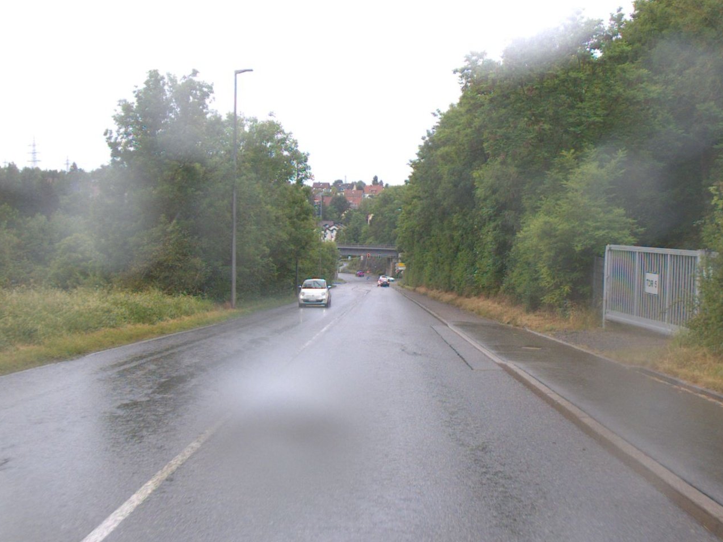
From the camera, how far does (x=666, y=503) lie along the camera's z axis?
6.23m

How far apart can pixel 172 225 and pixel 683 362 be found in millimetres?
27068

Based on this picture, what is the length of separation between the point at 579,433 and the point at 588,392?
249 centimetres

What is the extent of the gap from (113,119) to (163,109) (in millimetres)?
2566

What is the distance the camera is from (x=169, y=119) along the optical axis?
40149 millimetres

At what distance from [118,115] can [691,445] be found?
35385mm

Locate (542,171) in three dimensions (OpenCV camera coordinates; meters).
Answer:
(6.82, -3.56, 34.24)

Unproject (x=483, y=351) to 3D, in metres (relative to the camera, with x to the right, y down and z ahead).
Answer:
(2.51, 1.57, 18.60)

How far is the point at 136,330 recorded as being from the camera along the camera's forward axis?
23.0 m

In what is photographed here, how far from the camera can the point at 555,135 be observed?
123ft

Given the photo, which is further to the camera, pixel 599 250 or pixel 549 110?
pixel 549 110

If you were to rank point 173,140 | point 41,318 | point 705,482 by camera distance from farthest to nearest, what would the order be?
point 173,140 → point 41,318 → point 705,482

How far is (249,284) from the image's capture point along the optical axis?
180ft

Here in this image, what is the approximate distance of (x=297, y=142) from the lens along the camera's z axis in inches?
1970

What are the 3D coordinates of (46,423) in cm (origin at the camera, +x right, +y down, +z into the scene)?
(-323, 149, 951)

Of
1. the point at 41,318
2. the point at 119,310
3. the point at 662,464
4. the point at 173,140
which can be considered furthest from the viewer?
the point at 173,140

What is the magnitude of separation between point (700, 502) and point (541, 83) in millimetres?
27209

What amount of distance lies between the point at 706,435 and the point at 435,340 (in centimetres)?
1392

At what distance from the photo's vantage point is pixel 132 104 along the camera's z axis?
40819mm

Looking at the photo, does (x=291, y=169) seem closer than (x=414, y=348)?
No

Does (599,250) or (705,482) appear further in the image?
(599,250)

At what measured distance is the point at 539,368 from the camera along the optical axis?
1440 cm

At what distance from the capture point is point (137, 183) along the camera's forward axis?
41163 millimetres
